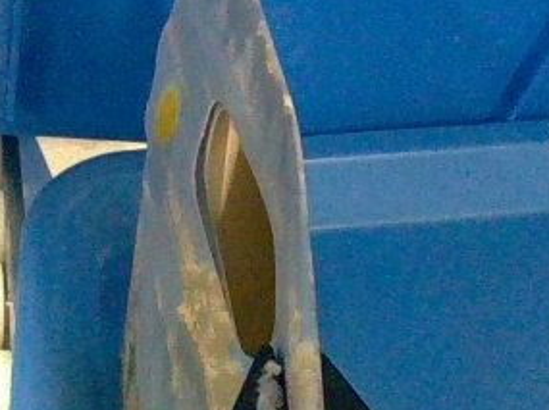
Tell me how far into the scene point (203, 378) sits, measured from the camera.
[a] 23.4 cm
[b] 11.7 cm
[b] 11.7 cm
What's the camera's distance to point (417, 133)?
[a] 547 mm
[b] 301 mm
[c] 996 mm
[b] 301 mm
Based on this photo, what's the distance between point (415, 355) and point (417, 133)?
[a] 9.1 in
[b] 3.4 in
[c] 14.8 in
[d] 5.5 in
[b] 3.4 in
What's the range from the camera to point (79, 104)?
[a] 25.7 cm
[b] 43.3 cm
[a] 25.7 cm
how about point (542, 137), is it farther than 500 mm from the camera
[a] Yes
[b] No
[b] No
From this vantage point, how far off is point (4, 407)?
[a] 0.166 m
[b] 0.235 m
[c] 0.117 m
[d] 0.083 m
[b] 0.235 m
